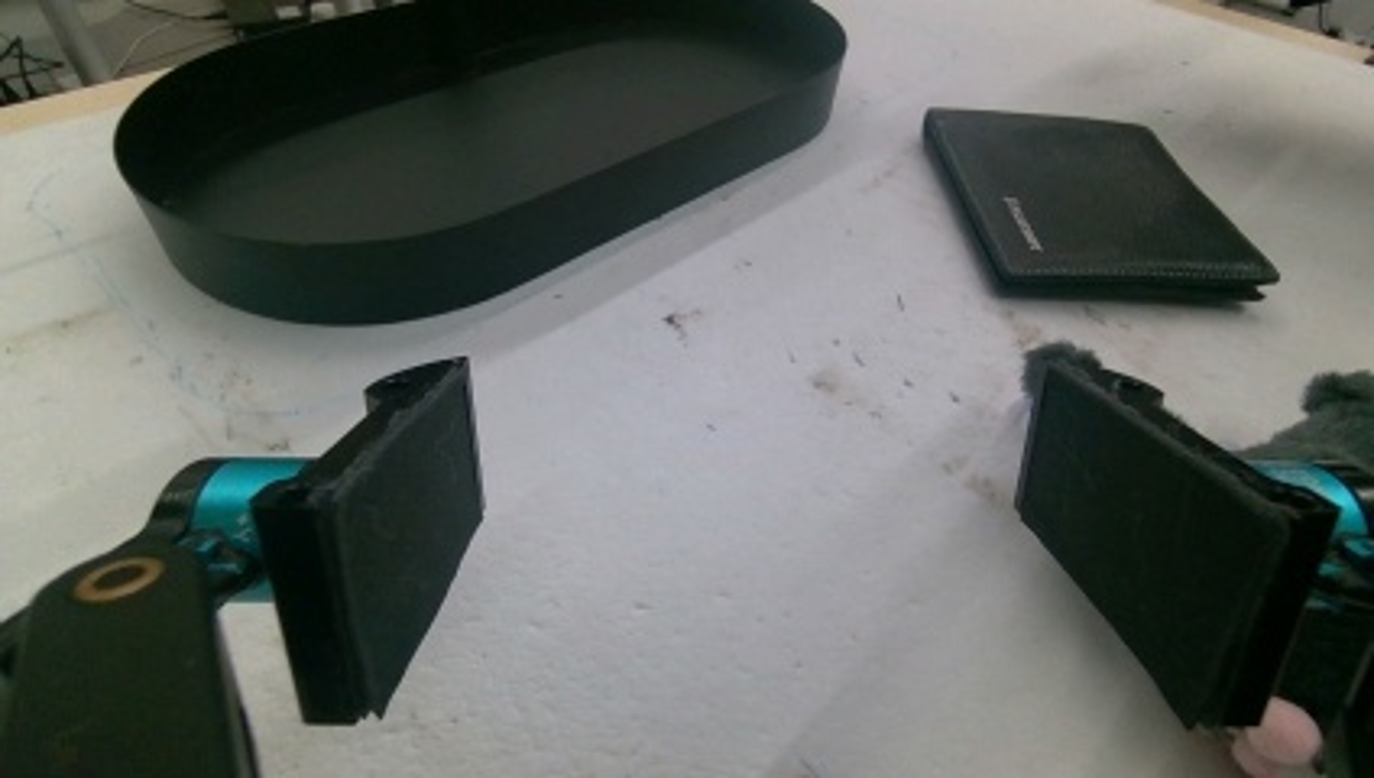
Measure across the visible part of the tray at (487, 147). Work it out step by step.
Physical span ≈ 25.6 cm
Opposite edges: (147, 216), (838, 72)
Apparent span = √((838 − 147)² + (216 − 72)²) = 706 px
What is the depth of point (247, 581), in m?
0.074
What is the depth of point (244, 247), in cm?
19.1
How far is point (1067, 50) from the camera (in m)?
0.460
